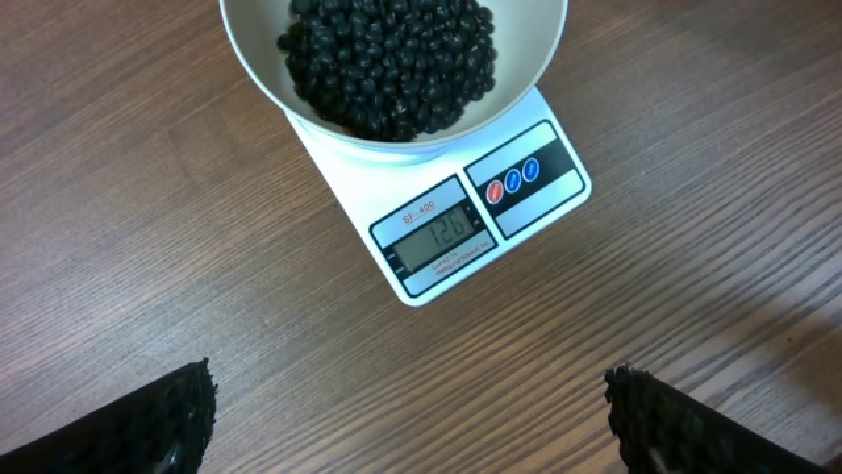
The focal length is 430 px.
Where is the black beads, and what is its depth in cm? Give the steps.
Location: (392, 59)
Opposite edges: (288, 71), (494, 71)
Span in the image = 494 - 288 = 206 px
Real span ≈ 12.2 cm
Depth = focal length · real span / span in the image = 430 · 12.2 / 206 = 25.5 cm
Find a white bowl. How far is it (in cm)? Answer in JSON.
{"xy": [257, 66], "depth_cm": 20.7}
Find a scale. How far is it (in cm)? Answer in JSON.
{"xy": [480, 216], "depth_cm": 28.2}
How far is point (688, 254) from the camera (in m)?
0.31
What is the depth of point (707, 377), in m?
0.30
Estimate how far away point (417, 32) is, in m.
0.25
